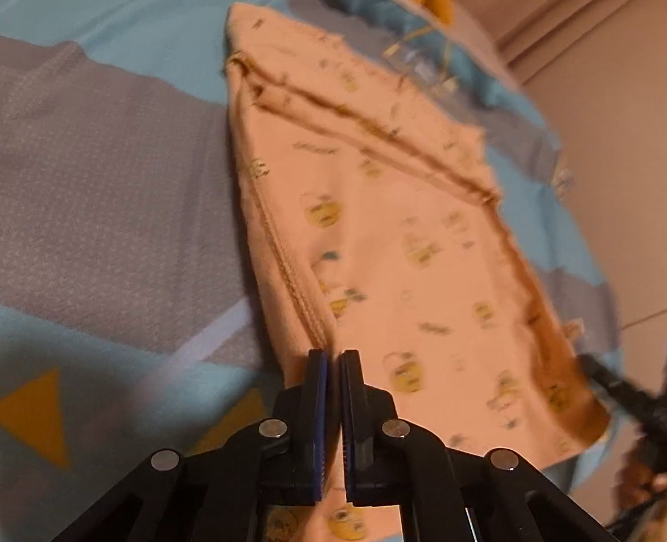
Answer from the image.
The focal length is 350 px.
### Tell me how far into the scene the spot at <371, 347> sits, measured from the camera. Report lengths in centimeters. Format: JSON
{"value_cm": 19.1}

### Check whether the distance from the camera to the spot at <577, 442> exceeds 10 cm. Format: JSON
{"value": true}

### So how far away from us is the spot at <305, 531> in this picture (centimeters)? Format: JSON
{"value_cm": 11.3}

